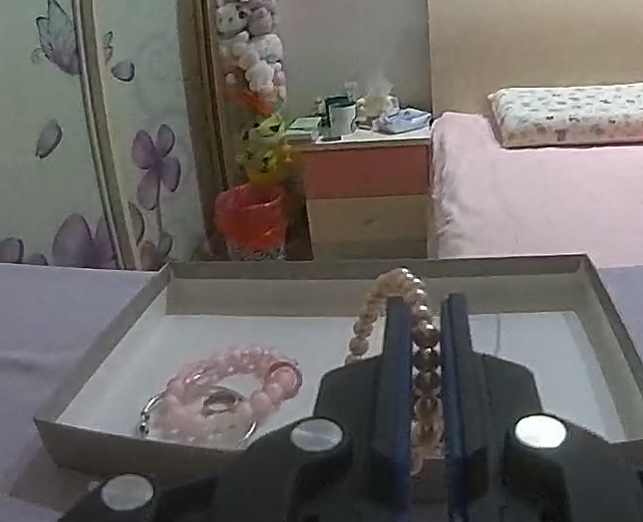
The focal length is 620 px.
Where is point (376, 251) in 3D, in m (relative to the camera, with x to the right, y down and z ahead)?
(0.193, -0.034, 2.164)

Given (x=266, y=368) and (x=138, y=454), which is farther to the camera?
(x=266, y=368)

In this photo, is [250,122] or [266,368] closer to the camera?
[266,368]

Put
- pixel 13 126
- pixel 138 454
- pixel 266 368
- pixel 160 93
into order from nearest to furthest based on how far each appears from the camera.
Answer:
pixel 138 454
pixel 266 368
pixel 13 126
pixel 160 93

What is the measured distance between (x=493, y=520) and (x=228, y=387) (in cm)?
32.7

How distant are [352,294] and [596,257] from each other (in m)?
0.833

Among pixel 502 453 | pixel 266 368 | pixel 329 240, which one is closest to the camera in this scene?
pixel 502 453

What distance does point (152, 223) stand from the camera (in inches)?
75.48

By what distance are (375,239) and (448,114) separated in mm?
537

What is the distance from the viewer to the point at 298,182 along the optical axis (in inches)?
88.94

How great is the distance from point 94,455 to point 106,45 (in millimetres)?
1533

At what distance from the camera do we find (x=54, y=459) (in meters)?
0.316

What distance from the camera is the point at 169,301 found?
479 mm

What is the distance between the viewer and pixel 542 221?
1285mm

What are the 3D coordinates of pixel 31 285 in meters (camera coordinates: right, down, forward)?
(-0.280, 0.032, 0.544)

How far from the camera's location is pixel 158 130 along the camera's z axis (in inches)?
76.58

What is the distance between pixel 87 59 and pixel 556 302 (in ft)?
4.865

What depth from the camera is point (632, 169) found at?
148.6 cm

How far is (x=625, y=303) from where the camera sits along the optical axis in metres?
0.408

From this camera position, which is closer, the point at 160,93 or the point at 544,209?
the point at 544,209

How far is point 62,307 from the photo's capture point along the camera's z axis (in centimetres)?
49.8

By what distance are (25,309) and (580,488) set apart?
52.3 cm

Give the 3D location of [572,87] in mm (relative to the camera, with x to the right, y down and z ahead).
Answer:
(904, -621, 2020)
